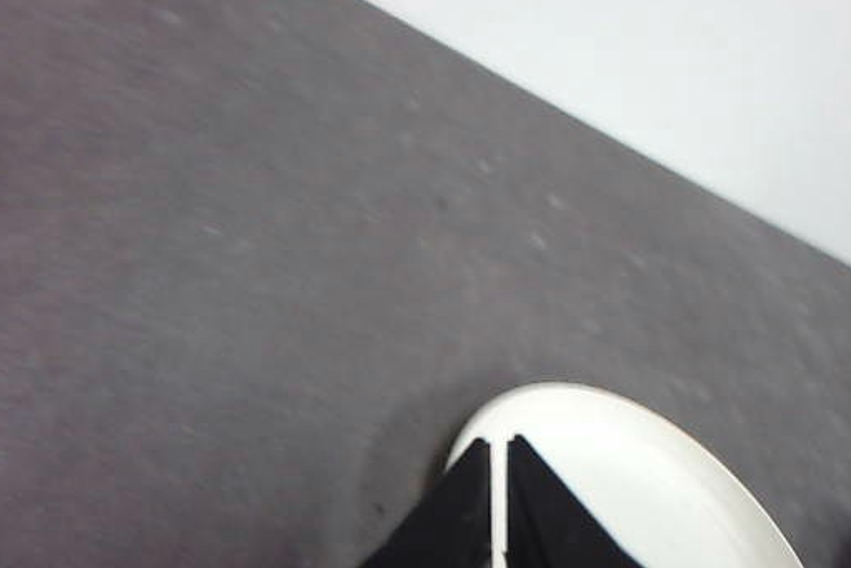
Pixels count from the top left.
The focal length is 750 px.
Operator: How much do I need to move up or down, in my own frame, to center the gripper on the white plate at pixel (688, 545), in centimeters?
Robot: 18.6 cm down in the wrist view.
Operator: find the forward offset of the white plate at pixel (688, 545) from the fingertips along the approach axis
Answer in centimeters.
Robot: The white plate at pixel (688, 545) is 20.1 cm ahead.
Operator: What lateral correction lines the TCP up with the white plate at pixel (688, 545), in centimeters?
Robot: Roughly 9.2 cm right.
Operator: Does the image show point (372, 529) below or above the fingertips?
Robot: In the image, point (372, 529) is below the fingertips.
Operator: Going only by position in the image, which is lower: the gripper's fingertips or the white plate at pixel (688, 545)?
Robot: The white plate at pixel (688, 545) is lower in the image.
